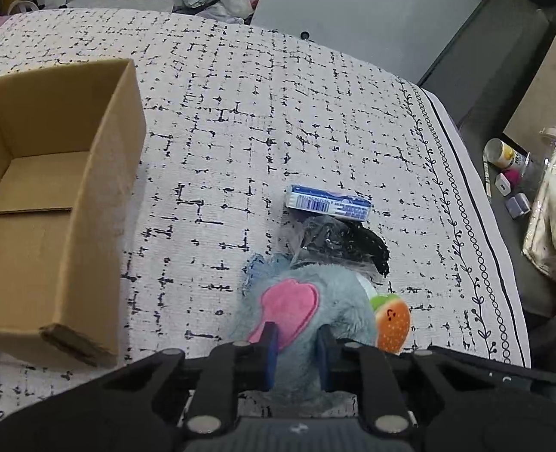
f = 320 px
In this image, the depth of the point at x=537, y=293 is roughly 420mm.
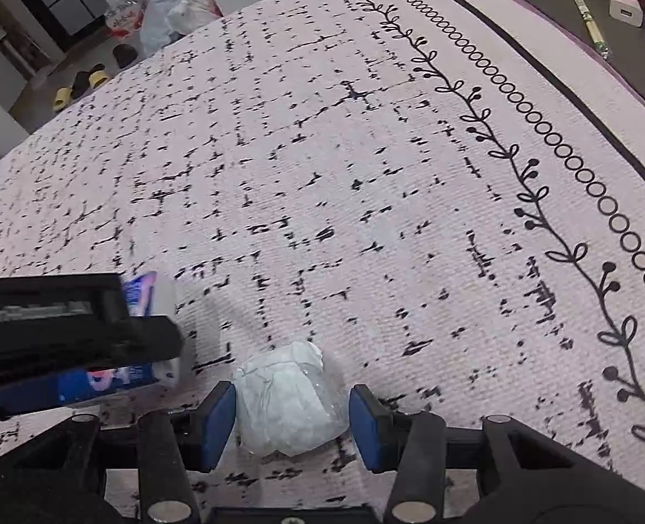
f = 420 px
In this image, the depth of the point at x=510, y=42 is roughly 243mm.
